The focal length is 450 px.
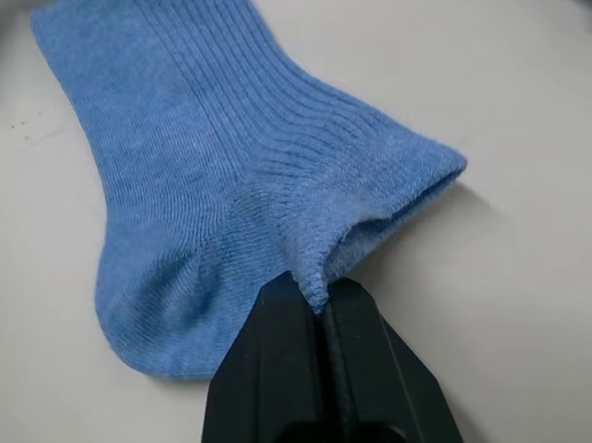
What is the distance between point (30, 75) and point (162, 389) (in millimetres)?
154

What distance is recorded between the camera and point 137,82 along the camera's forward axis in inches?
6.03

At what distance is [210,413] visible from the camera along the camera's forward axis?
2.36 inches

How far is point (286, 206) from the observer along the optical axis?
0.351 feet

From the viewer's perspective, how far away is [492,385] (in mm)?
94

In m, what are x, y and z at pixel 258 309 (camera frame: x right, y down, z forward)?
(-0.006, 0.015, 0.075)

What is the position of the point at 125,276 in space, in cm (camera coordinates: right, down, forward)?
(-4.4, 1.4, 11.2)

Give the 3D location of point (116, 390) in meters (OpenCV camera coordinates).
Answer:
(-0.043, 0.041, 0.104)

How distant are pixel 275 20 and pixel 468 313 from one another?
0.12 meters

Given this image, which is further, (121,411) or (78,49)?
(78,49)

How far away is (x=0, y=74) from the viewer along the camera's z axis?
7.57 inches

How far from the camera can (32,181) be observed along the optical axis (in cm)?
15.0

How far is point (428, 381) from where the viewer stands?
6.5 centimetres

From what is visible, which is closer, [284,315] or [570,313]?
[284,315]

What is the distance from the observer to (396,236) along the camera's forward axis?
0.355 feet

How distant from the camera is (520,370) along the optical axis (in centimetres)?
9.5

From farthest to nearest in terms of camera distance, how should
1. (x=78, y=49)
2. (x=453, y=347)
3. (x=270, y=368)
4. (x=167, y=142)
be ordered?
1. (x=78, y=49)
2. (x=167, y=142)
3. (x=453, y=347)
4. (x=270, y=368)

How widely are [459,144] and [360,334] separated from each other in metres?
0.07

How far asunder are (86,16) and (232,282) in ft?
0.42

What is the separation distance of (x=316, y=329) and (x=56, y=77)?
15.3 centimetres

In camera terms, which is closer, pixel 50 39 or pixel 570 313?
pixel 570 313

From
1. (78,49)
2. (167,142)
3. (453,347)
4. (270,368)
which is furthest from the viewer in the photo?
(78,49)

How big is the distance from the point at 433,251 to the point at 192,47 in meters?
0.10
